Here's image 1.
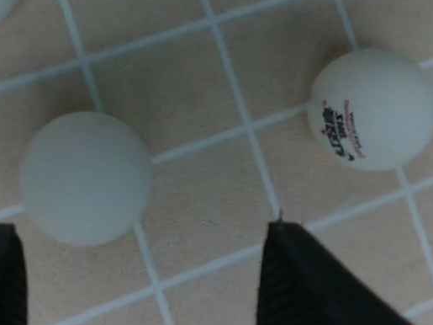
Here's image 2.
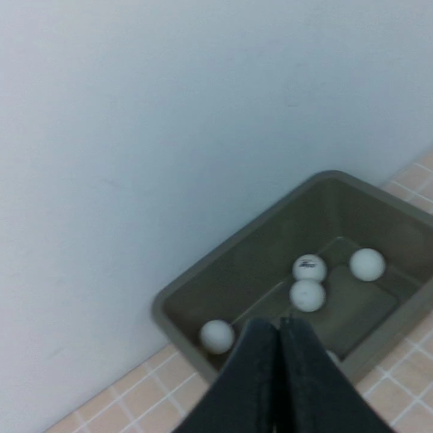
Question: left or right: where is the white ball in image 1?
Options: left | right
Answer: left

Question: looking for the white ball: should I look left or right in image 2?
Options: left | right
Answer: right

